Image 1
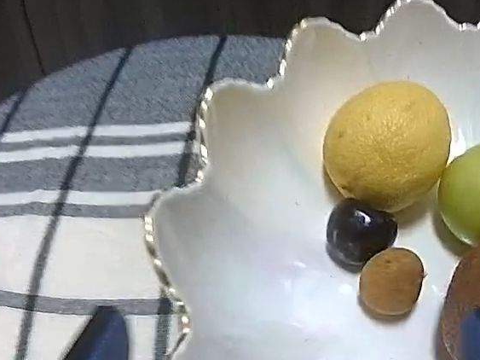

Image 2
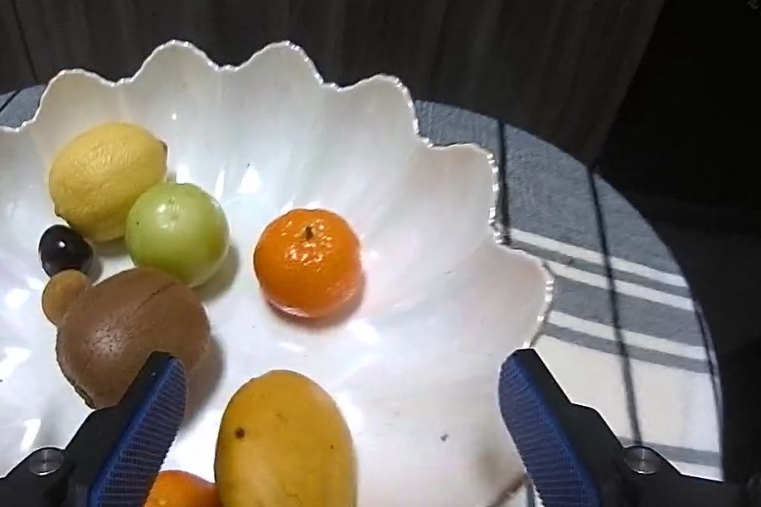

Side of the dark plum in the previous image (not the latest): right.
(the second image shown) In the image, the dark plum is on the left.
